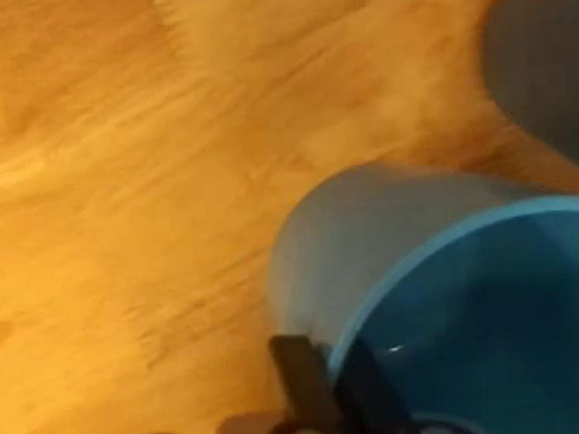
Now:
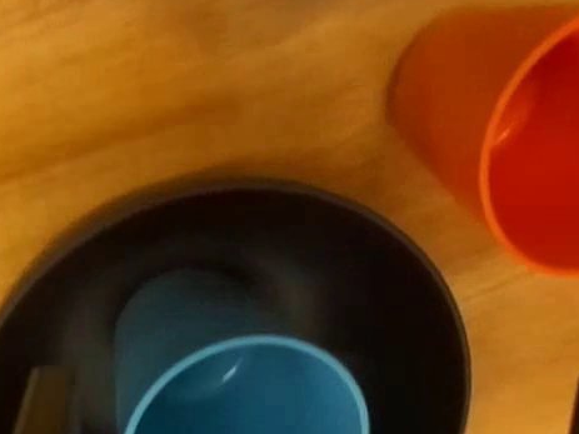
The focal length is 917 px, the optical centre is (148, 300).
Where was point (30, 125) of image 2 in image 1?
hidden
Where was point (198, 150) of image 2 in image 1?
hidden
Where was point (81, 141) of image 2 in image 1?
hidden
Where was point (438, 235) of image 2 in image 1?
out of view
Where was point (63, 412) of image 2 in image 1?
on the gripper
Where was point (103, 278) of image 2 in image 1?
out of view
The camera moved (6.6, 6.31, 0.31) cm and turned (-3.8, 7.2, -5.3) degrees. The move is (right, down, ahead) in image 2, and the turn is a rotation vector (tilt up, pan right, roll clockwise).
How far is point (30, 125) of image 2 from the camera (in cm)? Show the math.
Same point in image 1: hidden, so can't triangulate
Depth ≈ 31.3 cm
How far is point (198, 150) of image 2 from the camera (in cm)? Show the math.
Same point in image 1: hidden, so can't triangulate
Depth ≈ 32.7 cm
